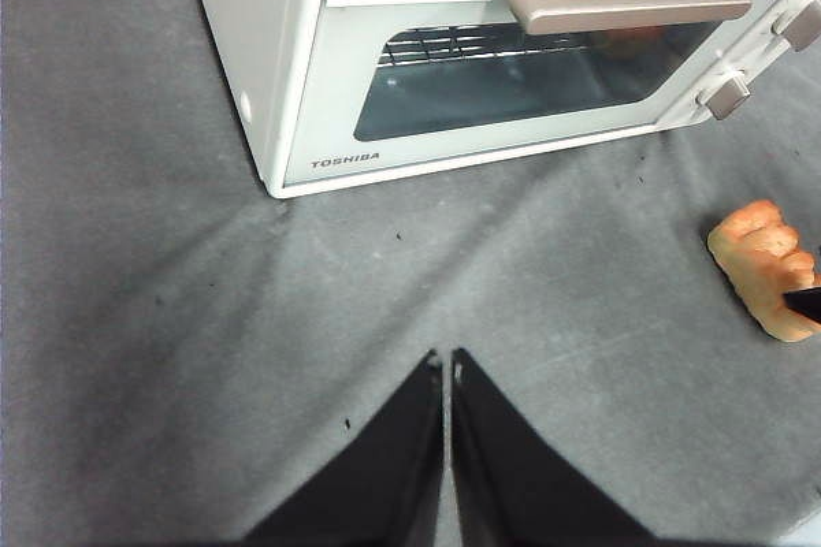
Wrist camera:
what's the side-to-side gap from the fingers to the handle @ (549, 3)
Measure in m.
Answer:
right 0.041 m
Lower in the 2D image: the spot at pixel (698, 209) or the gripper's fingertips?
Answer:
the gripper's fingertips
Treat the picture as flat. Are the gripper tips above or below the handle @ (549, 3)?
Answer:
below
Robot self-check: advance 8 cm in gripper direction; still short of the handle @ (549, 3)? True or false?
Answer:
true
